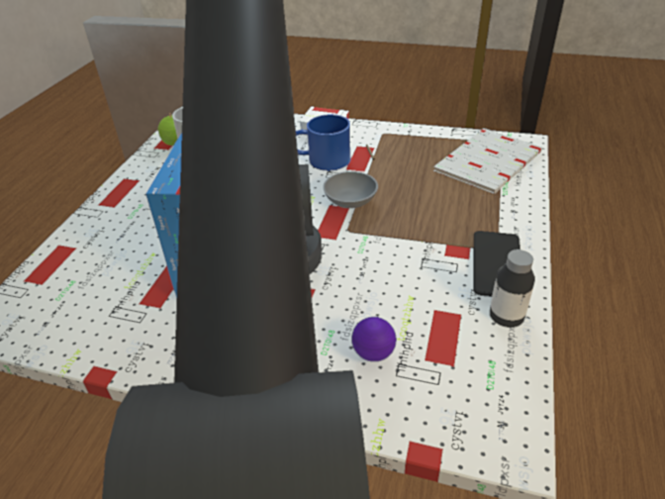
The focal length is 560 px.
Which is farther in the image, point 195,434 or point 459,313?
point 459,313

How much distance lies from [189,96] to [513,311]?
0.524 meters

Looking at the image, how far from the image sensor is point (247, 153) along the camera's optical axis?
333 millimetres

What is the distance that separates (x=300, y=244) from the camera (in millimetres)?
329

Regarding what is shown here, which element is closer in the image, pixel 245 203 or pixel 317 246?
pixel 245 203

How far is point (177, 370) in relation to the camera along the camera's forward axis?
0.287m

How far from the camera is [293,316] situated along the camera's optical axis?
0.975 feet

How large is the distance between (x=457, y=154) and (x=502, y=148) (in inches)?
3.48

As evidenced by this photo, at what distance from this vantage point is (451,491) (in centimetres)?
153.5

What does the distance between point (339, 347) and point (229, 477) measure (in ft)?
1.668

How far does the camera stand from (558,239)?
2.327m

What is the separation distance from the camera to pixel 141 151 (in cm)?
115.2

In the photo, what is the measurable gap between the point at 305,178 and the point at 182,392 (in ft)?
1.738

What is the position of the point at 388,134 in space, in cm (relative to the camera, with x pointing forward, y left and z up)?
(116.4, -11.4, 23.7)

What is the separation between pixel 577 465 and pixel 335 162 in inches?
44.77

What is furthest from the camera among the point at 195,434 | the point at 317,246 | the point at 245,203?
the point at 317,246

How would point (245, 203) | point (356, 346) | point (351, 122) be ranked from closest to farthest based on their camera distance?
point (245, 203) < point (356, 346) < point (351, 122)

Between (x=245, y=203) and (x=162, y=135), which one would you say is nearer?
(x=245, y=203)

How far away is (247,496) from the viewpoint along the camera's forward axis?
0.233 m

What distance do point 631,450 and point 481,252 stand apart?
1.120 meters

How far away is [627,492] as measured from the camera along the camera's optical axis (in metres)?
1.527

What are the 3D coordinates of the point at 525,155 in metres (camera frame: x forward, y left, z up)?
(1.062, -0.357, 0.173)

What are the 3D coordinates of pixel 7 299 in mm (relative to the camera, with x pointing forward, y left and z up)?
(827, 493, -76)
